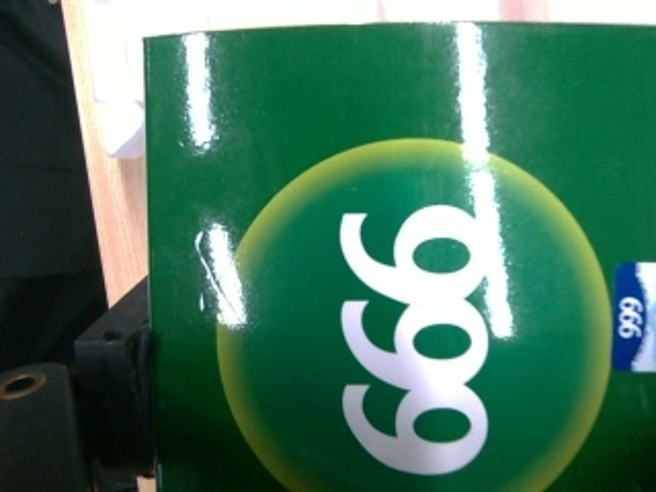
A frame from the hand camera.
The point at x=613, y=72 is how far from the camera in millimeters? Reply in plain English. 60 millimetres.
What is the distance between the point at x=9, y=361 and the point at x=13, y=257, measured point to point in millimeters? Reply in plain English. approx 62 millimetres
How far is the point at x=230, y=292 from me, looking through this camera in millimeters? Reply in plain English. Close to 66 millimetres.
